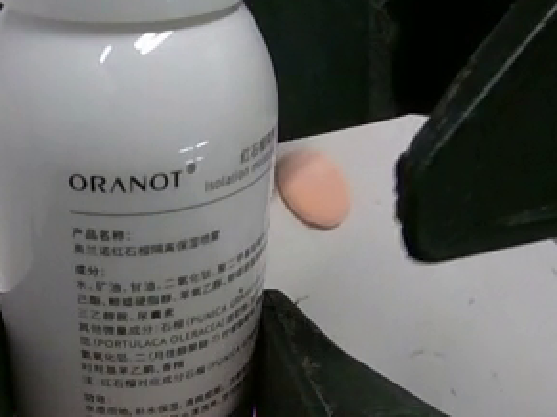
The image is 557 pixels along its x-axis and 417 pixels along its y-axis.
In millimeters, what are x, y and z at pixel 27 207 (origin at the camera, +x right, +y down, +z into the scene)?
(-34, 0, 97)

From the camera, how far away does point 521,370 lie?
0.59 meters

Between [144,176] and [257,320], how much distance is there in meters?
0.04

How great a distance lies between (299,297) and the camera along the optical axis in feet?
1.57

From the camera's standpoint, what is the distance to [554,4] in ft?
0.30

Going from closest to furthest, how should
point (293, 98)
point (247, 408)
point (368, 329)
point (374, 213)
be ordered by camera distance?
point (247, 408)
point (293, 98)
point (368, 329)
point (374, 213)

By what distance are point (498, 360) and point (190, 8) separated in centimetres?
53.0

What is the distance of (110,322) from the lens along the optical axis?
10.3cm

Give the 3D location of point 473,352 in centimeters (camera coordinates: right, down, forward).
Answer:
(13.7, 10.3, 56.1)

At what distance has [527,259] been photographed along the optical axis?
66.5 cm

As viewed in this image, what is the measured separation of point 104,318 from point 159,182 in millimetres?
22

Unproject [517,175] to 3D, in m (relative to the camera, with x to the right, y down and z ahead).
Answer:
(0.028, -0.004, 0.095)

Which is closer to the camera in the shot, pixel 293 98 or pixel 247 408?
pixel 247 408

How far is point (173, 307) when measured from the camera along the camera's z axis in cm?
10.5

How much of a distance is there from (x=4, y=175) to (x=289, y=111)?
0.259 ft

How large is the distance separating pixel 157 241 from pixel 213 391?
30mm

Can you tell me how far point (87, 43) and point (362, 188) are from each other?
484 millimetres

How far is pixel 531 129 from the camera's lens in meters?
0.09

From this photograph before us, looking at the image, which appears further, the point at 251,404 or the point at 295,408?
the point at 251,404

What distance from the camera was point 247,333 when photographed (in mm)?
120

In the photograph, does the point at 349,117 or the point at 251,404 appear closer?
the point at 251,404

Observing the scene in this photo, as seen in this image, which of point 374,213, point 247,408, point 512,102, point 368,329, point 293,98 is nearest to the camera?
point 512,102

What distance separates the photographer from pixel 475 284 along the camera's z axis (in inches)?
23.71
